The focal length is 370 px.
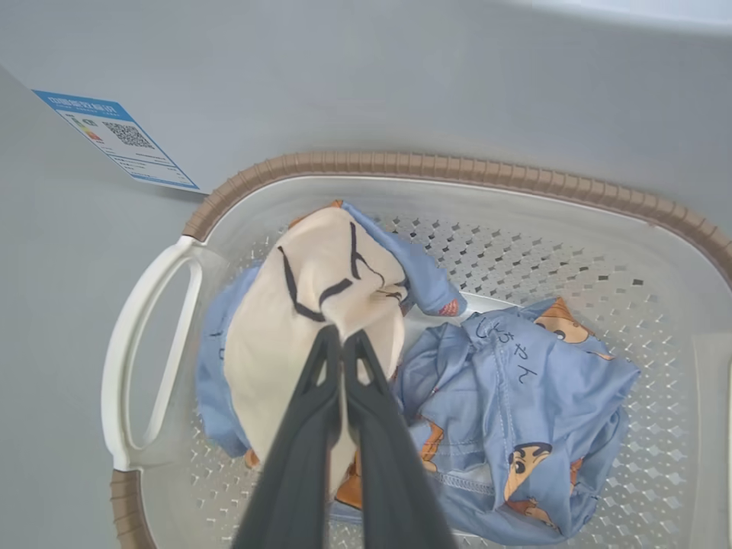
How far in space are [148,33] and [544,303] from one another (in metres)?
0.28

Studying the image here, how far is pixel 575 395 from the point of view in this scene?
225 millimetres

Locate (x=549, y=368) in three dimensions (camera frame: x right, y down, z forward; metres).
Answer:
(0.108, 0.056, 0.228)

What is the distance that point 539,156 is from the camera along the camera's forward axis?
178 millimetres

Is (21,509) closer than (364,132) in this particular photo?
No

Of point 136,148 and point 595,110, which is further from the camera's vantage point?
point 136,148

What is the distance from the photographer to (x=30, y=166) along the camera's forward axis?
35.1cm

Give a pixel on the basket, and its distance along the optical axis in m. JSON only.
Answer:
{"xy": [460, 163], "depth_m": 0.186}

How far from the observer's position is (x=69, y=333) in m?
0.31

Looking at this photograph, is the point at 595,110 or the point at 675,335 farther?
the point at 675,335

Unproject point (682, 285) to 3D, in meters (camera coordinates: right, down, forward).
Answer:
(0.160, 0.006, 0.198)

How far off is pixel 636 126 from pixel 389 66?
9.7 cm

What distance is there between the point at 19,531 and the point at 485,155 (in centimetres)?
44.3

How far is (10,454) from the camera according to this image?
0.28 meters

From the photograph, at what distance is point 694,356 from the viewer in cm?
19.7

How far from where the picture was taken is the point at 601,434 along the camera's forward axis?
9.10 inches

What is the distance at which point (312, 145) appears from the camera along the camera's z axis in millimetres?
205

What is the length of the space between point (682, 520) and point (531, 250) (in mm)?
155
